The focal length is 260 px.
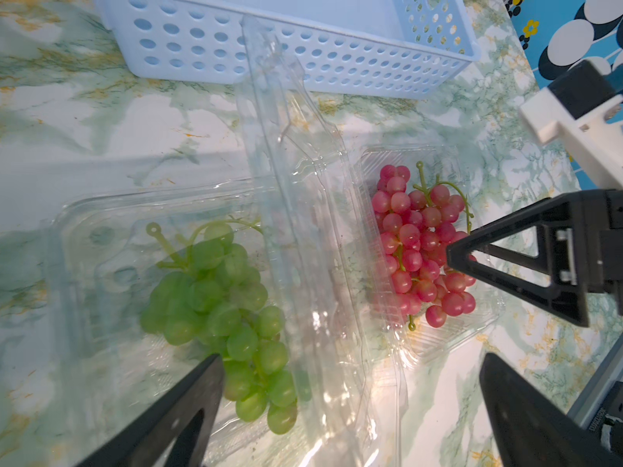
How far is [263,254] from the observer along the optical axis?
223mm

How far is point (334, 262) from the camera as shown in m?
0.242

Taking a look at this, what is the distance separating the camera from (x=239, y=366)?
177mm

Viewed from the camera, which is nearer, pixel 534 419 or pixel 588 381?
pixel 534 419

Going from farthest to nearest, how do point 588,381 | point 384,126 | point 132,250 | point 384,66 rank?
1. point 588,381
2. point 384,126
3. point 384,66
4. point 132,250

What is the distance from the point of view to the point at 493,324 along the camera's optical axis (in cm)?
29.4

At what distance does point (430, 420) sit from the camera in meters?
0.243

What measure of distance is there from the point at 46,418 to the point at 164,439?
0.465 feet

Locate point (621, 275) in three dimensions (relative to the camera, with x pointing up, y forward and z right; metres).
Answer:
(-0.022, 0.119, 0.165)

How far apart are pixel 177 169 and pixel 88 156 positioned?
0.169 feet

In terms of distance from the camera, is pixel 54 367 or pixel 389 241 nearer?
pixel 54 367

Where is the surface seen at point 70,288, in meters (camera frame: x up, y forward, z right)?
(-0.030, 0.183, -0.144)

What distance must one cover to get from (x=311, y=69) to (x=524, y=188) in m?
0.380

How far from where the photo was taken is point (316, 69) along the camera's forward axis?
0.765 ft

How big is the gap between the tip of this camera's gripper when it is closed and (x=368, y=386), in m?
0.159

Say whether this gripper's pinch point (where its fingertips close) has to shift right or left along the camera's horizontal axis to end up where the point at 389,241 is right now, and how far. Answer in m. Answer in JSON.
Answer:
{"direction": "right", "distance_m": 0.058}

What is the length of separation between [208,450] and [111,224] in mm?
153

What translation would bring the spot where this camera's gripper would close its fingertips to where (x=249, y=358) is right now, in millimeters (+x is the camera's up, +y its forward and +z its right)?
(-28, 80, -51)

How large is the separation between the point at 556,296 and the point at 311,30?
22.9 cm

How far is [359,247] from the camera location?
25.5 centimetres

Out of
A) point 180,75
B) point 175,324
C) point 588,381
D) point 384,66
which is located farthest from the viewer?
point 588,381

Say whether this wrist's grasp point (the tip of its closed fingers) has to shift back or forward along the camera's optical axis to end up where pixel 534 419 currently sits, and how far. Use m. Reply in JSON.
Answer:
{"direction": "back", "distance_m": 0.036}

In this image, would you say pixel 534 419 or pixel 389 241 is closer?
pixel 534 419

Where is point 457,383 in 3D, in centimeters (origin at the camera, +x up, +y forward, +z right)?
(-14.6, 26.0, 15.2)

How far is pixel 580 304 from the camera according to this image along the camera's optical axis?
0.121 meters

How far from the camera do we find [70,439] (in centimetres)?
17.0

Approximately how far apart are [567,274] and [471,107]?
13.46 inches
